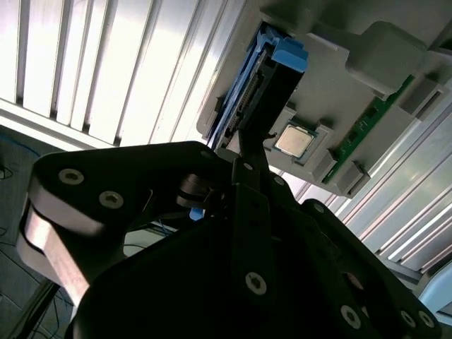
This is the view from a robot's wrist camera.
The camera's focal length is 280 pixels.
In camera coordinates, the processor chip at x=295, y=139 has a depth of 29.8 cm.
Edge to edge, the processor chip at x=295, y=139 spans 3.1 cm.
